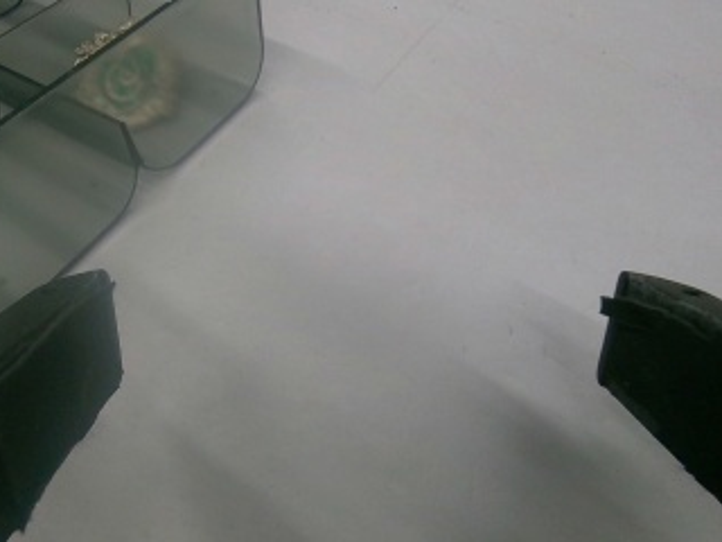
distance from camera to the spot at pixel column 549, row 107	17.1 centimeters.
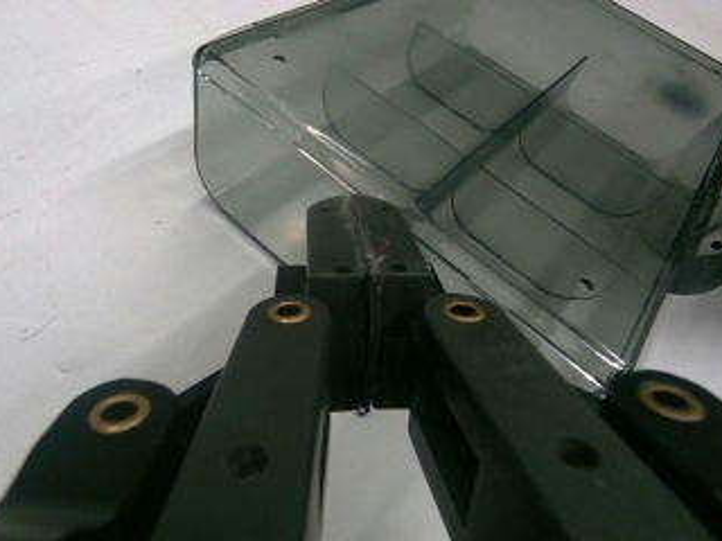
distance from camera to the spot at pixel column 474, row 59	25.0 centimeters.
